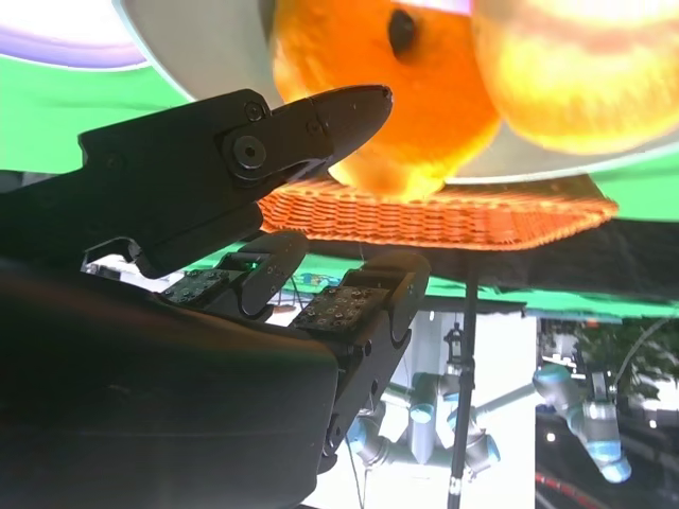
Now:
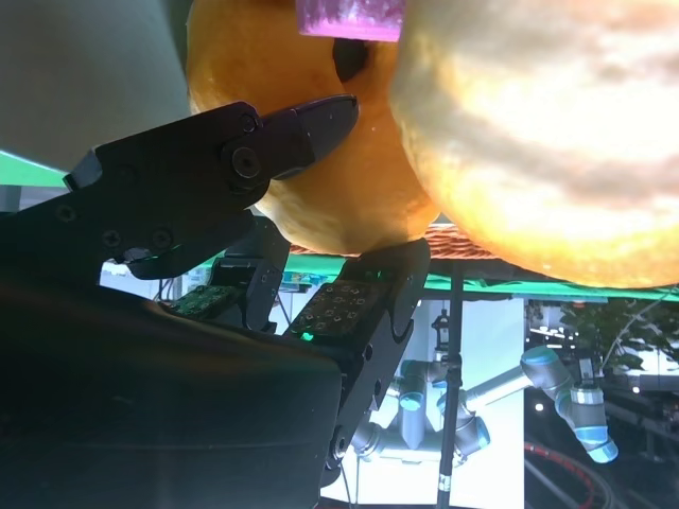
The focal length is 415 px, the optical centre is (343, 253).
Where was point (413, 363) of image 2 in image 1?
[424, 375]
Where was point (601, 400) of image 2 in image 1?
[614, 416]
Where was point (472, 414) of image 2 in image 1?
[482, 431]
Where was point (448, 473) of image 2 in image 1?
[459, 477]
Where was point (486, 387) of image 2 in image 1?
[497, 404]
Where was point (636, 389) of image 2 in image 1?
[652, 423]
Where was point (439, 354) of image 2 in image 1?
[451, 367]
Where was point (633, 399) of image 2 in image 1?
[650, 433]
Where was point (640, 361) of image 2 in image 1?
[656, 390]
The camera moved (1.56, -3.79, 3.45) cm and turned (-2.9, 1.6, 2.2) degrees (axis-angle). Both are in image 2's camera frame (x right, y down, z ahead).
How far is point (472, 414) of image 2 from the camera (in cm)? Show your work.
Same point in image 1: (482, 431)
Lens distortion: small
Corrected for the turn = (482, 431) rotated by (2.9, -1.6, -2.2) degrees = (473, 400)
Disparity in y = 400 − 414 = -14 px
Pixels from centre = 400 − 253 = 147 px
Depth = (focal length × move down − pixels from centre × move ahead) / disparity = (415 × (-3.79) − 147 × 3.45) / (-14) = (-1572.85 − 507.15) / (-14) = -2080 / (-14) = 148.6 cm
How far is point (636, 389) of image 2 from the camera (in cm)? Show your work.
Same point in image 1: (652, 423)
Lens distortion: small
Corrected for the turn = (652, 423) rotated by (2.9, -1.6, -2.2) degrees = (635, 385)
Disparity in y = 385 − 389 = -4 px, too small to triangulate
Estimated depth ≈ 411.6 cm
